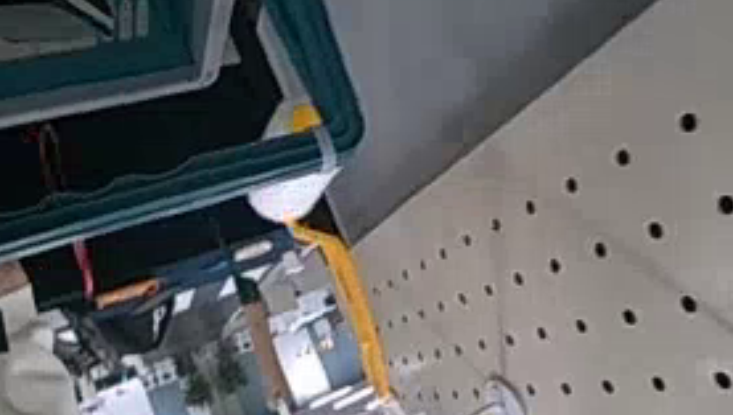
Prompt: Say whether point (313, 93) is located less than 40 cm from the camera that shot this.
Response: yes

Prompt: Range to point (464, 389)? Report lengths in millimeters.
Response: 357 mm

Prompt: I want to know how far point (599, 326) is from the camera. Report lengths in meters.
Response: 0.236 m

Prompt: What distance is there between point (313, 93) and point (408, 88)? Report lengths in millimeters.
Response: 173 mm

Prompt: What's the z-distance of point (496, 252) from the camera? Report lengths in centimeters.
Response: 28.8 cm

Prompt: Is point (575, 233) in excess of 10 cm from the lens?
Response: yes

